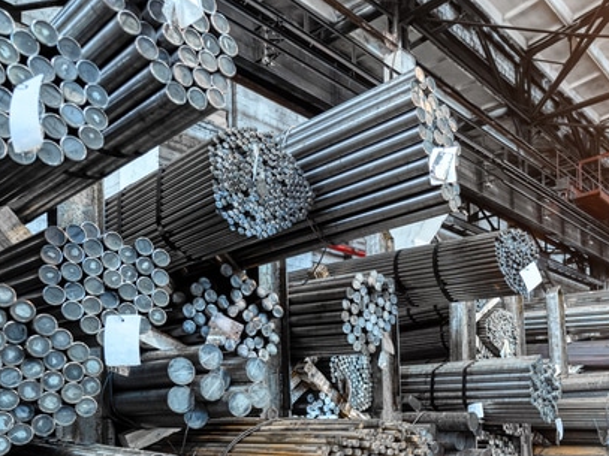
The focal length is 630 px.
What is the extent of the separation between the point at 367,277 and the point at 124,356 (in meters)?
2.00

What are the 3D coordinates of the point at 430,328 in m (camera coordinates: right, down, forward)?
(1.29, 1.03, 6.34)

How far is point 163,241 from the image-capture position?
3.37 metres

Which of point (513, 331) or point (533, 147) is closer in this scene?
point (513, 331)

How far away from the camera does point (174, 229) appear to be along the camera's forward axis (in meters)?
3.25

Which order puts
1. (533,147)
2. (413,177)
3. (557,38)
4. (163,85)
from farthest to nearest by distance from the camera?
(533,147), (557,38), (413,177), (163,85)

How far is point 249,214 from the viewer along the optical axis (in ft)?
9.60

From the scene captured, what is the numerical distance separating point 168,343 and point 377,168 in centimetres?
139

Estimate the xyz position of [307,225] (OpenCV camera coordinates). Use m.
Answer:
(0.02, -0.01, 3.22)

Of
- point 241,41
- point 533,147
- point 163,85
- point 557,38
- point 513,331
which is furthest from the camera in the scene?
point 533,147

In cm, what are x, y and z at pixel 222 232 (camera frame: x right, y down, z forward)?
(-38, 2, 303)

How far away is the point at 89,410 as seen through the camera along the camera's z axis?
2.25 metres

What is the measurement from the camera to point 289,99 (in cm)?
564

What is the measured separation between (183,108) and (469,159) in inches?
243

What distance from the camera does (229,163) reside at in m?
2.91

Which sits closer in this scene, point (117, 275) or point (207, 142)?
point (117, 275)

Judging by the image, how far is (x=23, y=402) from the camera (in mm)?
2134

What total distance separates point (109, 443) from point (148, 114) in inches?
71.8

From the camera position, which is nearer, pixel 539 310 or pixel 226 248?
pixel 226 248

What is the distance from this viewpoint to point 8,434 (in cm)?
208

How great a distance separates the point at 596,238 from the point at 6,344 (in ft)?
35.3

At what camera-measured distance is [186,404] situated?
2561 millimetres

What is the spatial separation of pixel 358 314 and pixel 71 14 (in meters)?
2.42
